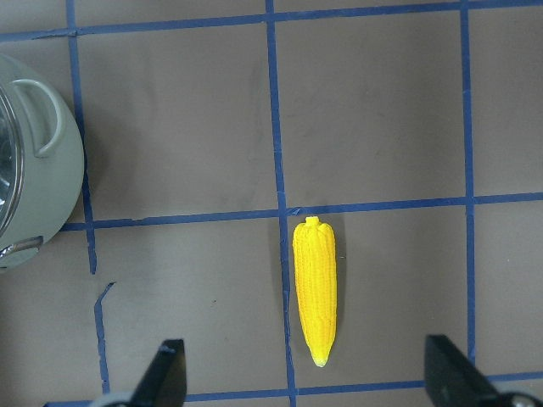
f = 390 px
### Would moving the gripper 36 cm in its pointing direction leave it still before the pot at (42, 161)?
No

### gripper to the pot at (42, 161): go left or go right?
Left

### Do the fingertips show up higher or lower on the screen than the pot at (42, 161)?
Lower

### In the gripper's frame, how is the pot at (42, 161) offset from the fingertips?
Left by 23.7 cm, up by 7.6 cm, forward by 22.7 cm

